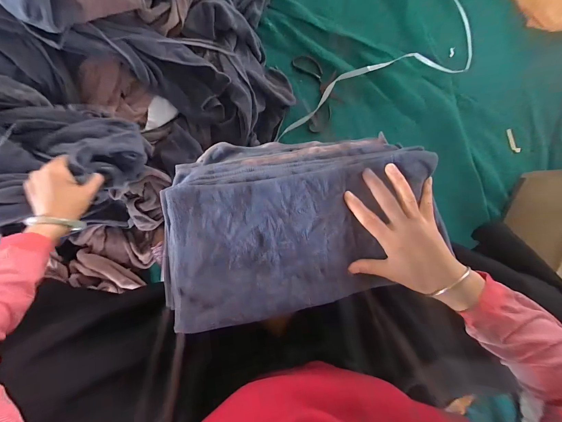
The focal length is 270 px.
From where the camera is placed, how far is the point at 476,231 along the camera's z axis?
48.3cm

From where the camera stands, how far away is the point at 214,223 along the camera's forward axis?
31.9cm

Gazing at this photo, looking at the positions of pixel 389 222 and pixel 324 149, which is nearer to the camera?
pixel 389 222

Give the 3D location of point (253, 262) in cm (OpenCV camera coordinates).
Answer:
(-3.3, 6.1, 32.8)

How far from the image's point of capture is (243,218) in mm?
323

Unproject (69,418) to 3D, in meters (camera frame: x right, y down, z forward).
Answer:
(-0.219, 0.215, 0.284)

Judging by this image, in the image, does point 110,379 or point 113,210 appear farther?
point 113,210

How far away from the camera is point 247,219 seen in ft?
1.059

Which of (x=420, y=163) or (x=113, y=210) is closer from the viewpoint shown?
(x=420, y=163)

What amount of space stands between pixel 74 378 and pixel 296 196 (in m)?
0.316

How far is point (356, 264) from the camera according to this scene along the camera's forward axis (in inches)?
13.78

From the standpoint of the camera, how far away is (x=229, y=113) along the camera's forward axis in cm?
60.9

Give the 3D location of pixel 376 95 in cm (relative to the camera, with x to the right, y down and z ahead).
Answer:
(25.8, -31.0, 73.9)

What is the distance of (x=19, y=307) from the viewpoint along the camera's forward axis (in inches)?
12.27

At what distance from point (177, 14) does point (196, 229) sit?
1.433ft

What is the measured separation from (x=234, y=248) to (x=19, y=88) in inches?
18.14

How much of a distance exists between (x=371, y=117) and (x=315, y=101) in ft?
0.583

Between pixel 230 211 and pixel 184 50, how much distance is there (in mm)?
406

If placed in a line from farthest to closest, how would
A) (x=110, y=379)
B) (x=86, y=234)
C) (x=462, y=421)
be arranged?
(x=86, y=234)
(x=110, y=379)
(x=462, y=421)

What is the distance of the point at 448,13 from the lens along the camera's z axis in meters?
0.758

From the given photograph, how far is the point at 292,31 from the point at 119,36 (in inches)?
16.53

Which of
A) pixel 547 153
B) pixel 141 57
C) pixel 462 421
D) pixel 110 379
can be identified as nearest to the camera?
pixel 462 421

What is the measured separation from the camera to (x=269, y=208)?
321 millimetres
